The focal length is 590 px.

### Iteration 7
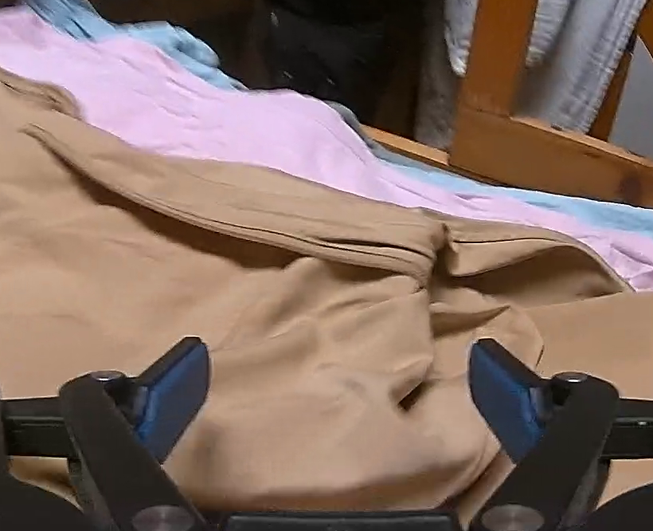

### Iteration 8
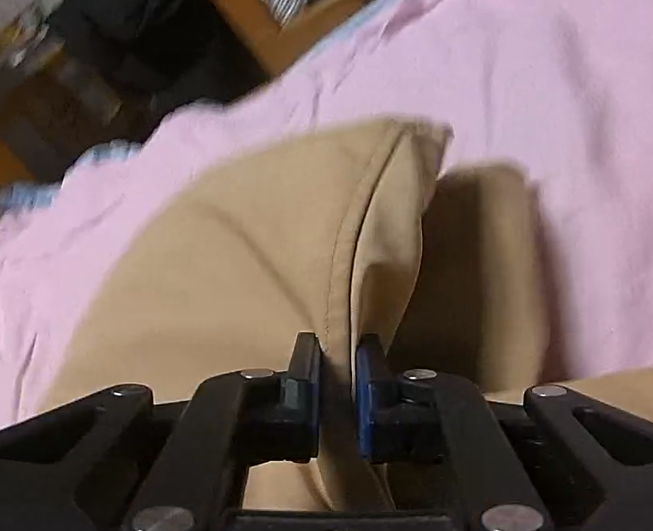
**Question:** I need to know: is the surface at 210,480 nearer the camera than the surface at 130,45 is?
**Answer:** Yep

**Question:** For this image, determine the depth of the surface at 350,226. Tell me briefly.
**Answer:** Estimated at 15.7 cm.

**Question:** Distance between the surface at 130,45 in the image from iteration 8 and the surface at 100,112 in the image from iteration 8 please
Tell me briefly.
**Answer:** It comes to 24.1 cm.

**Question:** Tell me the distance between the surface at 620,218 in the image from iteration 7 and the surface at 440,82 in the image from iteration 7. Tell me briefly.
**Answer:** It's about 52.7 cm.

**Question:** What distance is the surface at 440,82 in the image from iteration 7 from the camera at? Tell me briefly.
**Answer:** Around 84.2 cm.

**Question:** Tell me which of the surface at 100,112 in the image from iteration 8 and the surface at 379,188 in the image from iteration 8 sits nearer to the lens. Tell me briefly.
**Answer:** Should be the surface at 379,188 in the image from iteration 8.

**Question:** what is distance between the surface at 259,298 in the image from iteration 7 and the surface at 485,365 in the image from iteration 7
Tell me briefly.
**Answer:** Roughly 13.3 cm.

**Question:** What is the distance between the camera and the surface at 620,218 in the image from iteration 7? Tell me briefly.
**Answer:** Approximately 37.4 cm.

